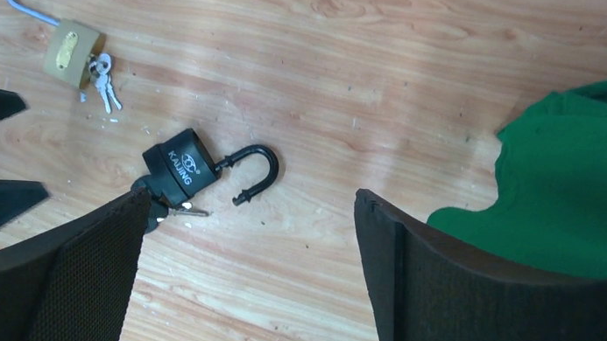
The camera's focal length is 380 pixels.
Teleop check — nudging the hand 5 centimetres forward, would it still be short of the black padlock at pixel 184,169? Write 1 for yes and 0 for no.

1

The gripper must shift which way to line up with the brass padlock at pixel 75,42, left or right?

Measured against the claw, the brass padlock at pixel 75,42 lies left.

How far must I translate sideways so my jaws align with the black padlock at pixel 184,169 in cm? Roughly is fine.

Laterally, the black padlock at pixel 184,169 lies away from the gripper tips by 7 centimetres left.

